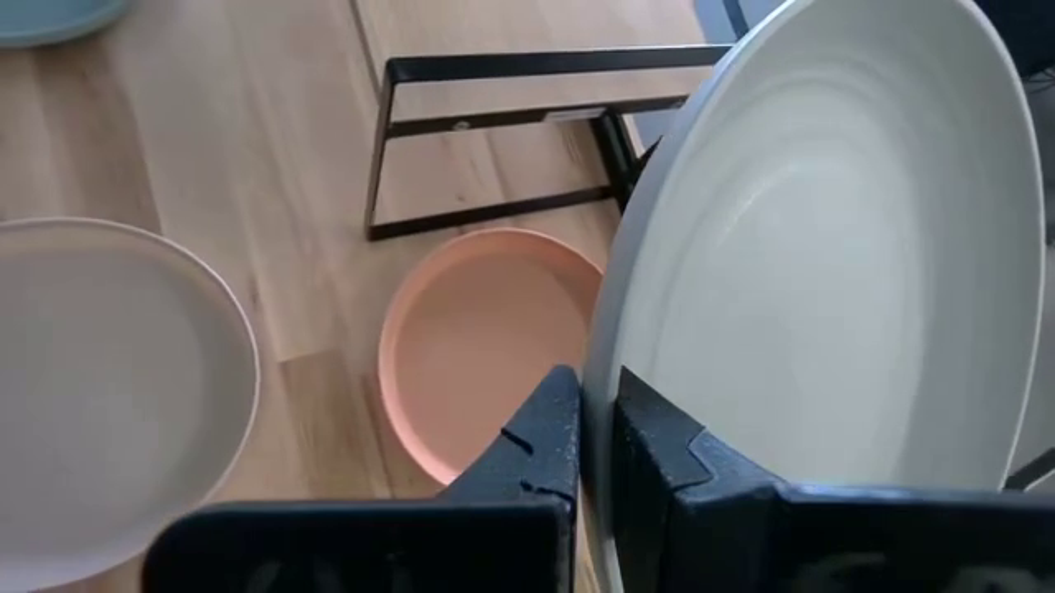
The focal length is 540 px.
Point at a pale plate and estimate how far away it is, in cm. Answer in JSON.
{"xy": [129, 371], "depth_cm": 29.8}
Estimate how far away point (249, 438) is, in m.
0.313
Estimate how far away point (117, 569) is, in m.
0.276
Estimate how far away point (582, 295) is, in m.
0.411
